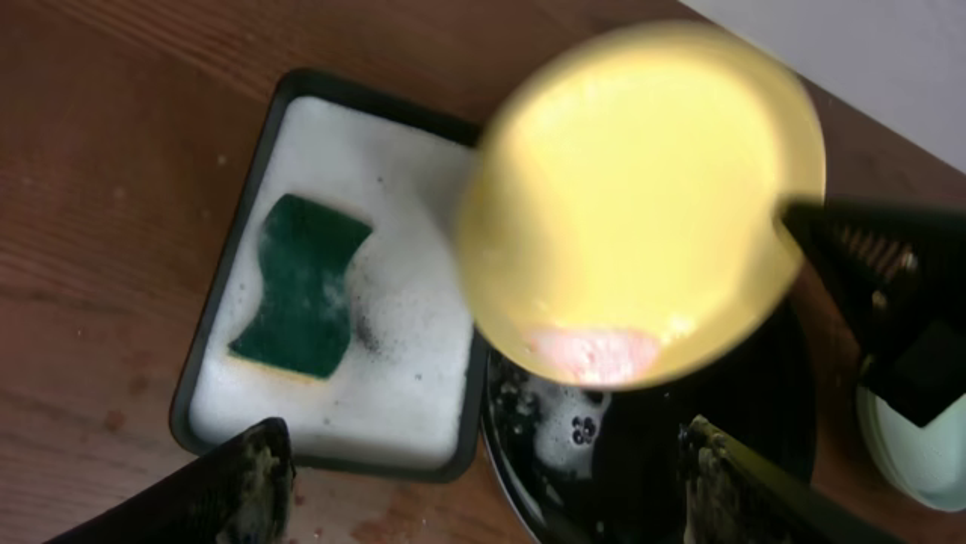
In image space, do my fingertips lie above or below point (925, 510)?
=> above
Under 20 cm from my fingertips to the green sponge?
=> no
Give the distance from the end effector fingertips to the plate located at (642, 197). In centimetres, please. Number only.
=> 17.6
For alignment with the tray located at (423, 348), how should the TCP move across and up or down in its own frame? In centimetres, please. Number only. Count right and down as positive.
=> [-4.7, 13.8]
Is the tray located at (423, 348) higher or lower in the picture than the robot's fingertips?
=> higher
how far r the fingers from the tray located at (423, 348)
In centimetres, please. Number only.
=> 27.3
